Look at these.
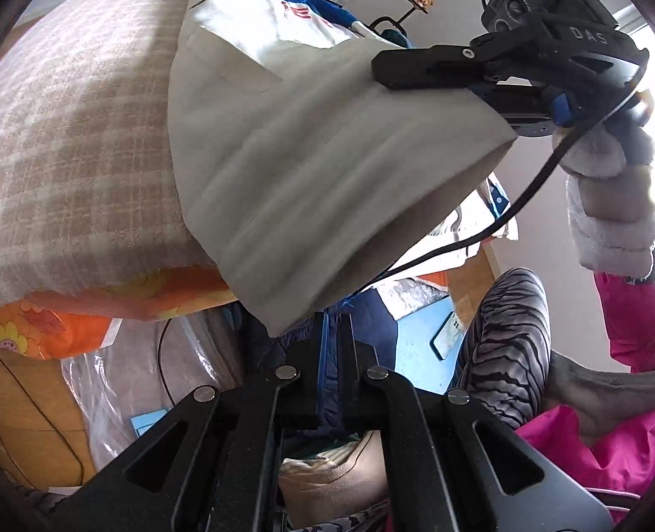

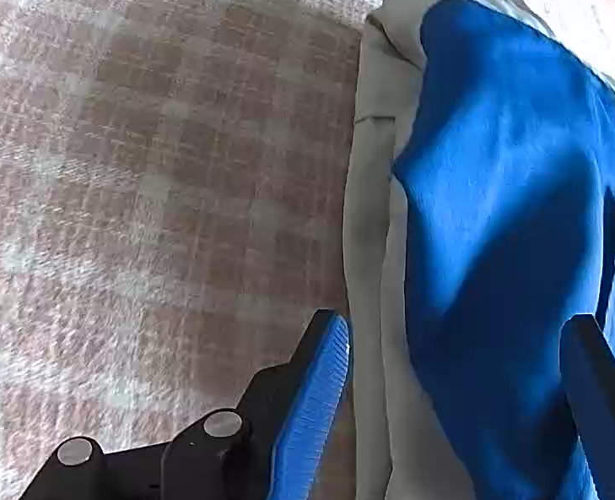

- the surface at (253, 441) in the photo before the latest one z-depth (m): 0.051
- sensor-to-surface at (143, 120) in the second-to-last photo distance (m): 0.134
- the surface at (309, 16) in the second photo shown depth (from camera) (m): 0.263
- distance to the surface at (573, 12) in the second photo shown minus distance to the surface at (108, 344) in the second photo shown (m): 0.269
